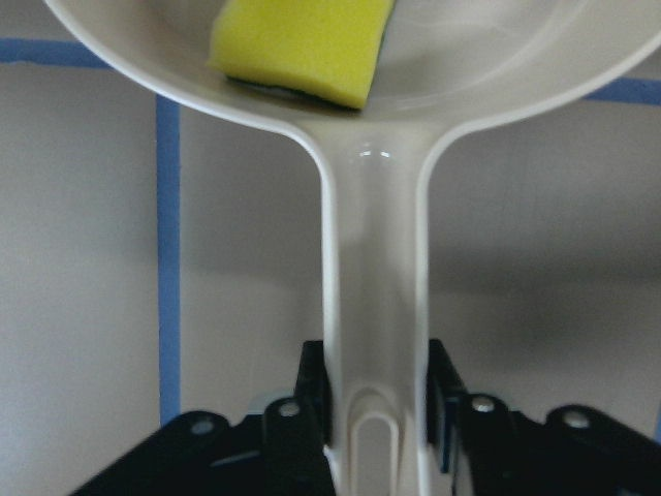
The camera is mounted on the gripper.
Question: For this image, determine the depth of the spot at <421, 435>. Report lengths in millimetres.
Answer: 140 millimetres.

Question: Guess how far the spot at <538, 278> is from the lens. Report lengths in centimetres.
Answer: 22 centimetres.

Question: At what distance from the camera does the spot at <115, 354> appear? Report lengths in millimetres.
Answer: 228 millimetres.

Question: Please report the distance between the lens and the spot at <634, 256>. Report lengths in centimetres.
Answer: 22 centimetres.

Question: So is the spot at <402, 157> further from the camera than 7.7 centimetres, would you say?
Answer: Yep.

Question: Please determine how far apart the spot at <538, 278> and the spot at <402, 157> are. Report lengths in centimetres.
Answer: 11 centimetres.

